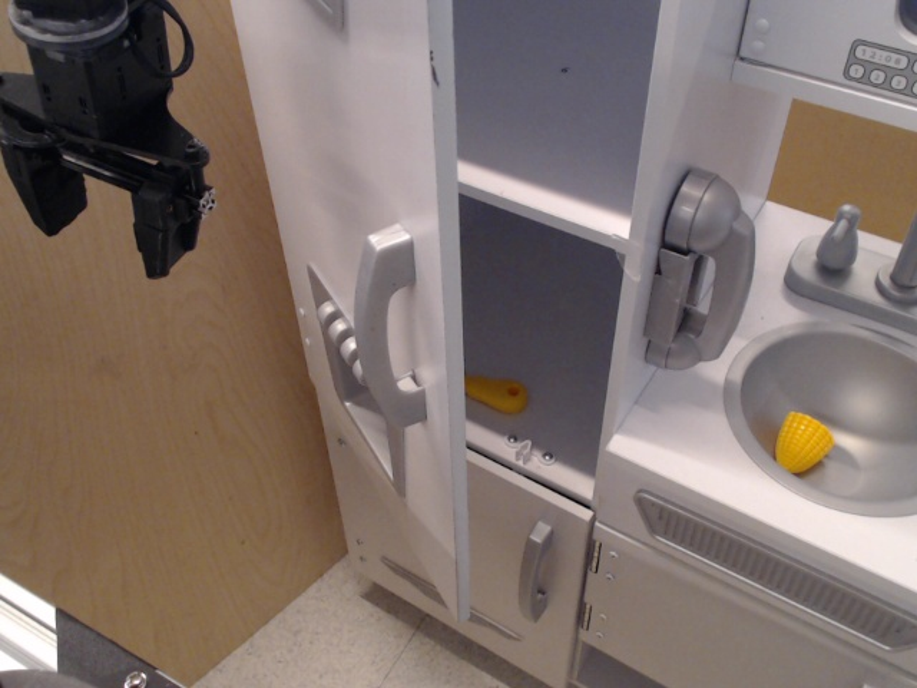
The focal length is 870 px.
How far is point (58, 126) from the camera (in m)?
0.34
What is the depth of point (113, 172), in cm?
35.4
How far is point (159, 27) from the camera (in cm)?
34.0
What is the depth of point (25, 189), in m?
0.37
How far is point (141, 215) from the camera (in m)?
0.35
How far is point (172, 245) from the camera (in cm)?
37.8
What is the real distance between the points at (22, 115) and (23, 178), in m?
0.03
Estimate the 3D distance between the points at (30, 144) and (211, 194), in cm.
7.7
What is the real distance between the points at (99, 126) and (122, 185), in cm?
3.2
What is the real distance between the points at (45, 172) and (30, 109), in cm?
3.5
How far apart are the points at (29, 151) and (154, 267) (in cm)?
6.6
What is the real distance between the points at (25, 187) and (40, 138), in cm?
2.4
